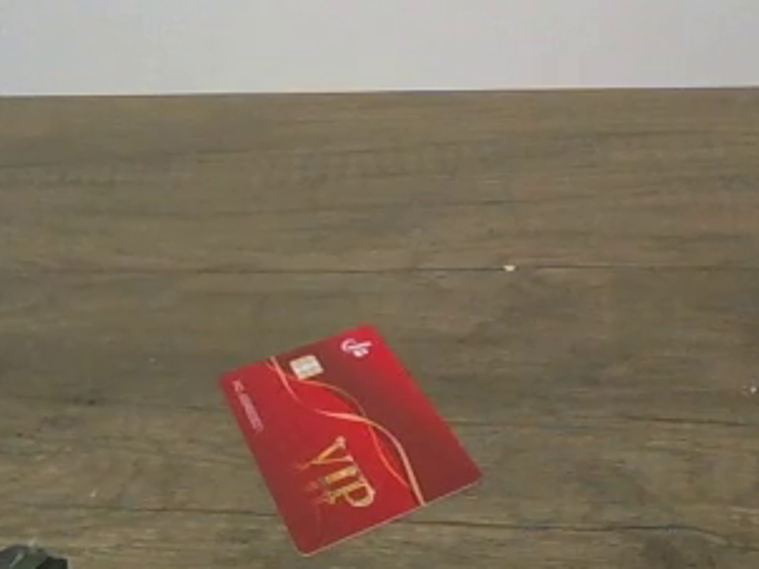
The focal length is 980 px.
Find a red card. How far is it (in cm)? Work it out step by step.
Location: (349, 442)
Endpoints: (262, 469), (421, 395)
Size in the image = √((421 − 262)² + (469 − 395)²) = 175 px
True size ≈ 5.3 cm
Distance from the camera = focal length × true size ÷ size in the image = 980 × 5.3 ÷ 175 = 29.7 cm
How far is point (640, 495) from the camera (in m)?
0.268
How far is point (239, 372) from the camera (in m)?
0.319
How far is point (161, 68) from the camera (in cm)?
51.5
